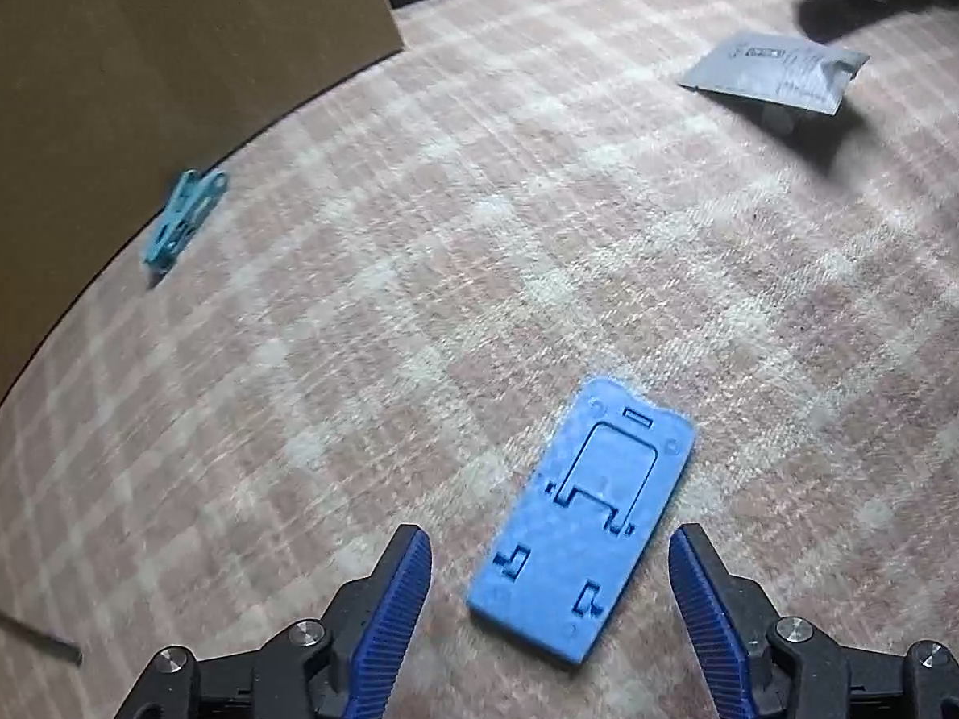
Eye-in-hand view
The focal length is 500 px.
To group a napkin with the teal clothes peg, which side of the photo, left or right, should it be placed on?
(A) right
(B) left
(B)

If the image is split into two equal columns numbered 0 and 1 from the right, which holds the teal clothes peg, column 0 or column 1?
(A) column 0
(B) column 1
(B)

